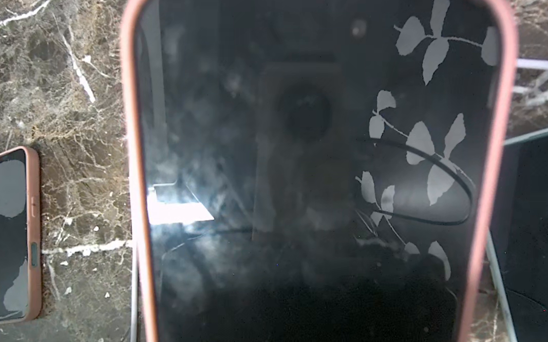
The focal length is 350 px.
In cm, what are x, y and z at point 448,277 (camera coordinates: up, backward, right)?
(-2.2, -7.3, 3.9)

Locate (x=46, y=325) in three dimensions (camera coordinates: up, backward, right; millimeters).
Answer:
(-126, -299, -196)

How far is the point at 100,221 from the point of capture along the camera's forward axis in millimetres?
296

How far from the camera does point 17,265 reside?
31.3 cm

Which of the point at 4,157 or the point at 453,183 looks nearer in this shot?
the point at 453,183

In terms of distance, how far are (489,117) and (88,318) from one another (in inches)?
12.38

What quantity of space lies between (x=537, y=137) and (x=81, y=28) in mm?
373

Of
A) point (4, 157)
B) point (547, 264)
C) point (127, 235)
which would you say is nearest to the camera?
point (547, 264)

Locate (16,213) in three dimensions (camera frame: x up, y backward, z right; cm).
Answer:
(-3.8, -32.6, -23.2)

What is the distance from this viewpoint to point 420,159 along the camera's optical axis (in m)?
0.072

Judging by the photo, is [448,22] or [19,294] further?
[19,294]

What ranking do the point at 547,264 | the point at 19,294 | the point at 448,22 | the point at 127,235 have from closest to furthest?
the point at 448,22
the point at 547,264
the point at 127,235
the point at 19,294

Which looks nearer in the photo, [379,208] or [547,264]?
[379,208]

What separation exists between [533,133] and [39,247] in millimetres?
381

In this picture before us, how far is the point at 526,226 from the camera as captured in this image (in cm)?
16.4

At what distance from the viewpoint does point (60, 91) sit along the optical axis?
0.346 meters

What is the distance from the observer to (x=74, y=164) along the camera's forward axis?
321 millimetres

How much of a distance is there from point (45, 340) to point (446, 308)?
342 millimetres

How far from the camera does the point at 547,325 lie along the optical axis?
5.94 inches

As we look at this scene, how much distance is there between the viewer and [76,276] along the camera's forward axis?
0.971 feet

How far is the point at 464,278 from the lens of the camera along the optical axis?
72 millimetres

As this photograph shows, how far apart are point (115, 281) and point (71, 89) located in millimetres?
174
